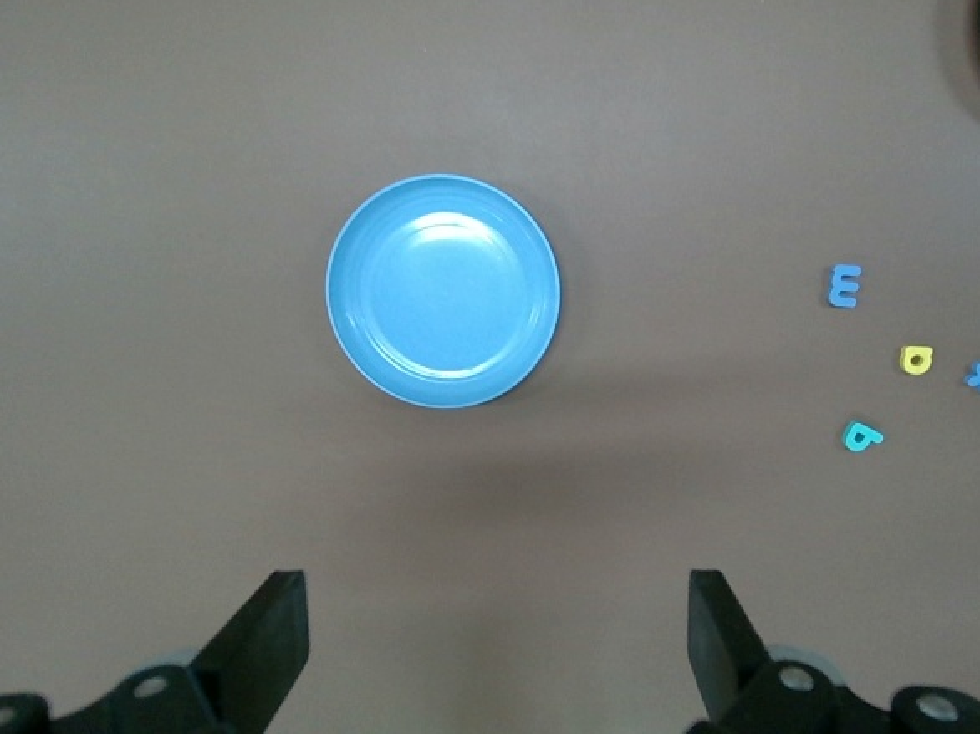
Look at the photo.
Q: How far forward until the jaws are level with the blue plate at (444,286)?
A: 40.7 cm
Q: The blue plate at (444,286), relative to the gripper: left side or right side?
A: left
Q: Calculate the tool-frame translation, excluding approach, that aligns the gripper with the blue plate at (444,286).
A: 7.4 cm left; 7.3 cm up
